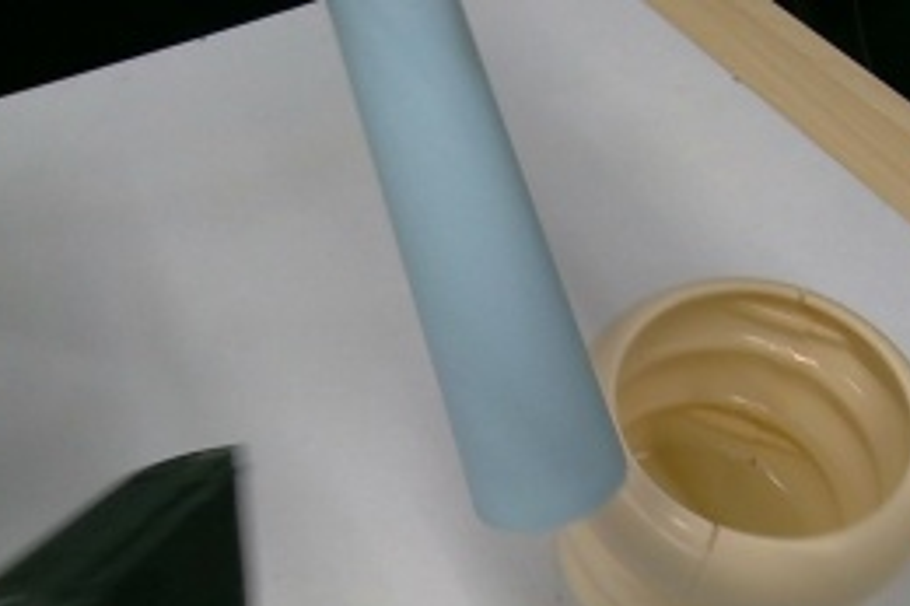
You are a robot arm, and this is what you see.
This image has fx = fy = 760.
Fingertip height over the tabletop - 0.169 m
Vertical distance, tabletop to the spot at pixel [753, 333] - 0.085 m
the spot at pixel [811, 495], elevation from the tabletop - 0.048 m
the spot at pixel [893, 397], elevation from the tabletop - 0.093 m
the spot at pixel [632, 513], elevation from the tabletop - 0.098 m
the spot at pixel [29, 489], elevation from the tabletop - 0.000 m
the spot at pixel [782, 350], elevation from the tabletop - 0.080 m
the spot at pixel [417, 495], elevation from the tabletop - 0.000 m
